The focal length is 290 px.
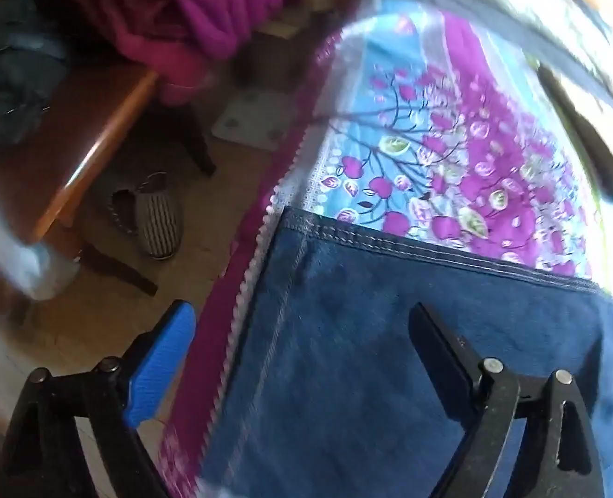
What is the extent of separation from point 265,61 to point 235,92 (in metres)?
0.140

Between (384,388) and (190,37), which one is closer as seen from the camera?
(384,388)

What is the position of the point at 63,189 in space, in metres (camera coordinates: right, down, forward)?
(-0.294, -0.068, 0.245)

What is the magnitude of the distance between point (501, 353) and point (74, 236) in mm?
774

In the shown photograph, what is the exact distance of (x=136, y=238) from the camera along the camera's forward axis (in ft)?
2.010

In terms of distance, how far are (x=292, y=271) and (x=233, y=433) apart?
96 millimetres

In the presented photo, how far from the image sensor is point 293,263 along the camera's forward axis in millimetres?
157

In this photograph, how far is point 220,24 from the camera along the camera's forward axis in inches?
14.04

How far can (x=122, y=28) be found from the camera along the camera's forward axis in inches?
11.54

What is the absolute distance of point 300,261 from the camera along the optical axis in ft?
0.516

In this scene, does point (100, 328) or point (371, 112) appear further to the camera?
point (100, 328)

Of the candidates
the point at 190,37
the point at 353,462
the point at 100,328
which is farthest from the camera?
the point at 100,328

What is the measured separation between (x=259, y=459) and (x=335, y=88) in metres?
0.271

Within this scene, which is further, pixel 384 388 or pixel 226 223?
pixel 226 223

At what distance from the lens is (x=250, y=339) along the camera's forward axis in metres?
0.142

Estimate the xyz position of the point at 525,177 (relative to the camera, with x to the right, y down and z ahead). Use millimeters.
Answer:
(193, -59, 189)

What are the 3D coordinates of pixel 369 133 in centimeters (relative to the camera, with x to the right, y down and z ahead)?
(4.7, -8.4, 19.2)

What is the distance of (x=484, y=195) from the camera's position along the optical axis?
0.577 feet

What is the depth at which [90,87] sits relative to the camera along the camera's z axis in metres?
0.300

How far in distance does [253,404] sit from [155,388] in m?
0.069

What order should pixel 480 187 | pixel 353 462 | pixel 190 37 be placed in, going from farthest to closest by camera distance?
pixel 190 37 > pixel 480 187 > pixel 353 462

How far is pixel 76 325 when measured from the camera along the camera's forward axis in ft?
1.712

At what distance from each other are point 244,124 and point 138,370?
0.794 meters
